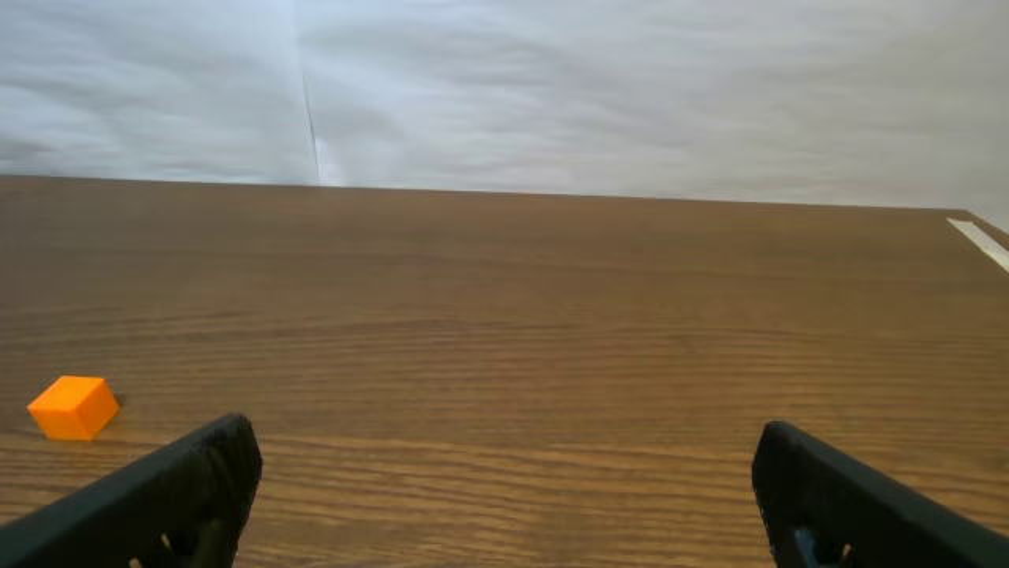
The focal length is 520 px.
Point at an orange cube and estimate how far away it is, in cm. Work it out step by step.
Position in the image: (74, 407)
Edge pixels: (53, 383), (97, 432)
Apparent span = √((97 - 53)² + (432 - 383)²) = 66 px
Physical span ≈ 4.0 cm
Distance = focal length × physical span / apparent span = 520 × 4.0 / 66 = 31.5 cm
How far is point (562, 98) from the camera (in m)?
0.573
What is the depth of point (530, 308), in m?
0.431
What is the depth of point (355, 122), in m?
0.593
